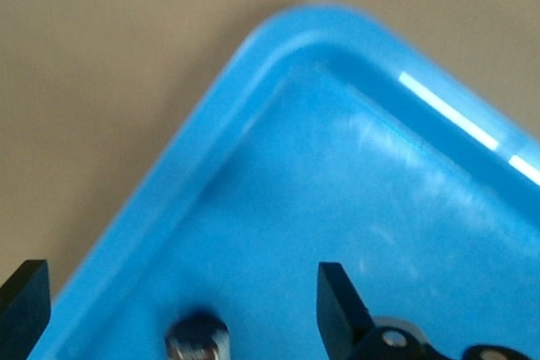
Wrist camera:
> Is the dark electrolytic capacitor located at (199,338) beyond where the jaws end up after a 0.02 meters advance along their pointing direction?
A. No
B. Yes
B.
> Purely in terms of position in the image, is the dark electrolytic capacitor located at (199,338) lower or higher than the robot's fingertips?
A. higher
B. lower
B.
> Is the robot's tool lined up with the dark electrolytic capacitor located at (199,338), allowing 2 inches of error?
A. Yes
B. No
A.
